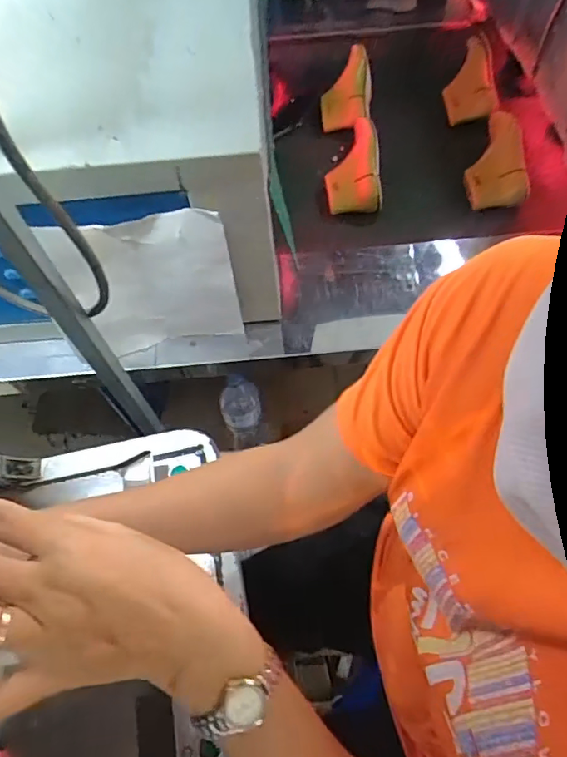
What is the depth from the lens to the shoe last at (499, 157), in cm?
104.8
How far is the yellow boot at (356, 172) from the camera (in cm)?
106.3
